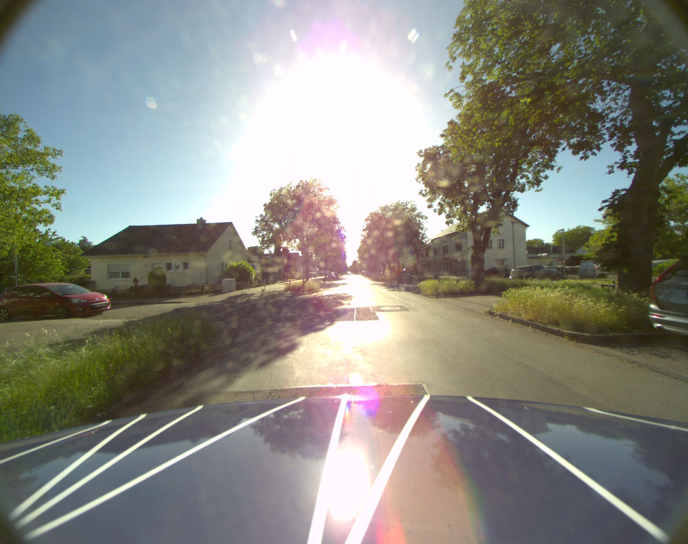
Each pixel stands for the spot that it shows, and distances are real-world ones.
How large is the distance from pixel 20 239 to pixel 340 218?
19.5 metres

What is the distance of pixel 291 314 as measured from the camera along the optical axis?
9.64m

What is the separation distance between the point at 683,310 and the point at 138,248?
99.1 ft

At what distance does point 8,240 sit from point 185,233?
14.5 metres

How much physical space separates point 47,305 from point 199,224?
54.4 feet

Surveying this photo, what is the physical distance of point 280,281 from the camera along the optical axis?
3394 centimetres

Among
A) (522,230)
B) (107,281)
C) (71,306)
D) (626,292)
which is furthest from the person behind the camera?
(522,230)

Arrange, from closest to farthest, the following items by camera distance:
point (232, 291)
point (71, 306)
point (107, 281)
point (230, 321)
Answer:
point (230, 321), point (71, 306), point (232, 291), point (107, 281)

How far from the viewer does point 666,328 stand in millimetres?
3906

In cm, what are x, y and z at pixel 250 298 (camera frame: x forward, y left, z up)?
(1659, 655, -167)

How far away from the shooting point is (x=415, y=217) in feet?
114

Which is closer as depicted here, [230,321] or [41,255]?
[230,321]

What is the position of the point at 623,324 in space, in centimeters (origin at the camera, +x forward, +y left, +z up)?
(515, -592, -106)

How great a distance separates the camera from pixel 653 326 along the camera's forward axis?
13.6 feet

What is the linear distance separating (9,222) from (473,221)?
1956 centimetres

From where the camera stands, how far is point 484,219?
14986mm

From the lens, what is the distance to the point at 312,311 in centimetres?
1014

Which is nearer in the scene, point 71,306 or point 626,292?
point 626,292

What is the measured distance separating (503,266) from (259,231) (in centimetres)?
3519

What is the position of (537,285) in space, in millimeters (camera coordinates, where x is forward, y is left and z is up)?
(12854, -10248, -572)

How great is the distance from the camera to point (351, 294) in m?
16.5

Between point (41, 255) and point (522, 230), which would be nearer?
point (41, 255)

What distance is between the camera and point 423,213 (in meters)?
32.7
